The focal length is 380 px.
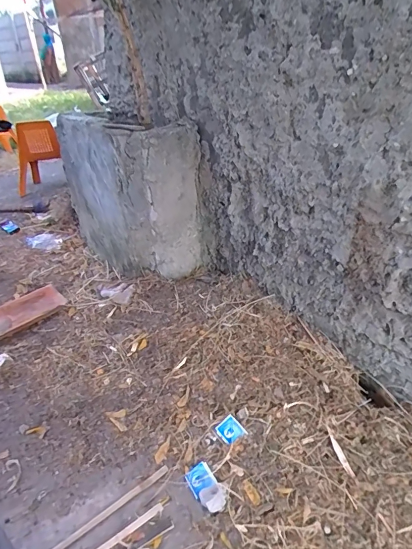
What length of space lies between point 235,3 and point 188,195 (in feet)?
1.92

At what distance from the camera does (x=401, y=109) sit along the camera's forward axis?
30.82 inches

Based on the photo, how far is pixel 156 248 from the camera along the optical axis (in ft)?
4.62

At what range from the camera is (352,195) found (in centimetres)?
93.4

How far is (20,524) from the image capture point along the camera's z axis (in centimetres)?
83.8

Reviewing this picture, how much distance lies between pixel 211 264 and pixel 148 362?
1.617 ft

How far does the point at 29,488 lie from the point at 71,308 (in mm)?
673

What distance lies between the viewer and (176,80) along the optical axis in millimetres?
1296

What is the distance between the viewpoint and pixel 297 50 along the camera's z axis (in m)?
0.91

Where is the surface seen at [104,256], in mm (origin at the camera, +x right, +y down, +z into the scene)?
(-467, -82, 1738)

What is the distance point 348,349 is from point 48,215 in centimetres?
174.5

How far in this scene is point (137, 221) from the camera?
4.476 feet

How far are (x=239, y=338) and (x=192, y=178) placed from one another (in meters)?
0.60

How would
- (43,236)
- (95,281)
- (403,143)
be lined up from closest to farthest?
1. (403,143)
2. (95,281)
3. (43,236)

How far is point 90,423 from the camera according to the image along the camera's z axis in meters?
1.05

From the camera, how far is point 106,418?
105.5 cm

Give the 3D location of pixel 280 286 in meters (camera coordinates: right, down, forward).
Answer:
(0.249, 0.039, 1.259)

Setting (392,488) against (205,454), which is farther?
(205,454)

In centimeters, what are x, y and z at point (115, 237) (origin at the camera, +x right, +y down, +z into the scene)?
(-37.6, -15.5, 157.8)

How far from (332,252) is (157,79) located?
2.983 ft

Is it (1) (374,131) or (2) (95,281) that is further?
(2) (95,281)

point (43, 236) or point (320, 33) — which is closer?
point (320, 33)

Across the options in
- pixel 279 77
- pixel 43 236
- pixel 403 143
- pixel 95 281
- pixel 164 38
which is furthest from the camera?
pixel 43 236
